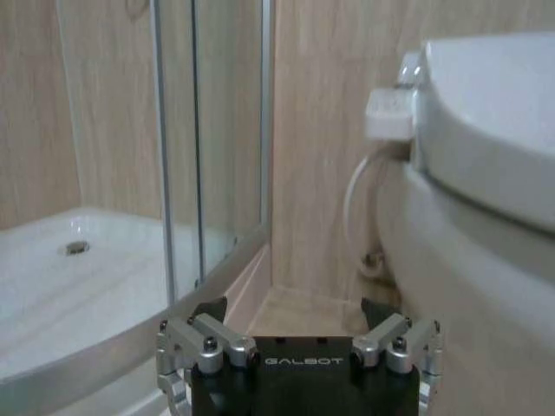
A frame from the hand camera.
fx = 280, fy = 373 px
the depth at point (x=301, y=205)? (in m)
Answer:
0.948
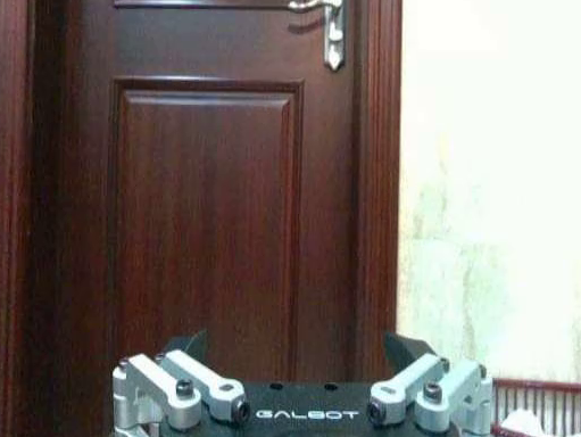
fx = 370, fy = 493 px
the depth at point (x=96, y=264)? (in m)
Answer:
0.819
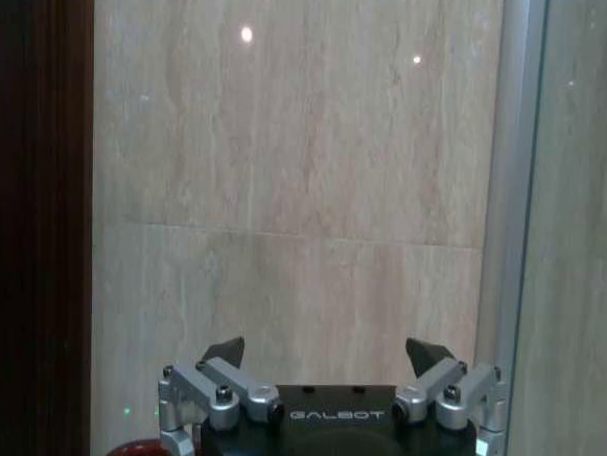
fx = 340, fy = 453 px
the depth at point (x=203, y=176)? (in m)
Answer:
0.400
